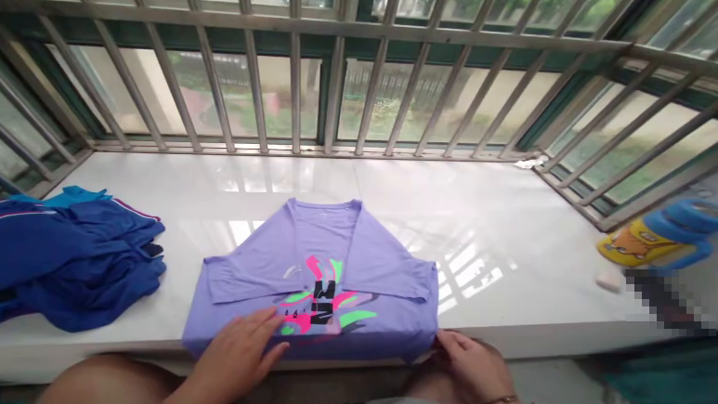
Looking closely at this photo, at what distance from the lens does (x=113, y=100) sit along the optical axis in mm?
1998

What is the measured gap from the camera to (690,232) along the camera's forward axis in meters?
0.626

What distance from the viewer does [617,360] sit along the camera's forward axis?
38.00 inches

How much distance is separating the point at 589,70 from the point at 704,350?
1041mm

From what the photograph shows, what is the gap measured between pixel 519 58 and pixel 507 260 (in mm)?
922

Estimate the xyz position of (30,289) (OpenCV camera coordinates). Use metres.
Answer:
(-0.505, 0.178, 0.385)

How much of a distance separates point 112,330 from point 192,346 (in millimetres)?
142

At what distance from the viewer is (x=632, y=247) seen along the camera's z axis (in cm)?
69.4

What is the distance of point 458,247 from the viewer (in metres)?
1.520

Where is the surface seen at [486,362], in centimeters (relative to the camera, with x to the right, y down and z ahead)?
(19.8, 33.5, 45.2)

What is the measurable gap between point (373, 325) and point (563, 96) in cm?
103.0

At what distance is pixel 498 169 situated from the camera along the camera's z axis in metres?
1.018

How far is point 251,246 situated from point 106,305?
27.3 centimetres

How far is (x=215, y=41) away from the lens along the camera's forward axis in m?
0.723

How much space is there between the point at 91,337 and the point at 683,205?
1130 millimetres

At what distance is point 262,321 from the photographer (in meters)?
0.437

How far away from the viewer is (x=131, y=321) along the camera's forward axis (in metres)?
0.436

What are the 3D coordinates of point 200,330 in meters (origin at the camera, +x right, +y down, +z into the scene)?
(-0.265, 0.284, 0.439)
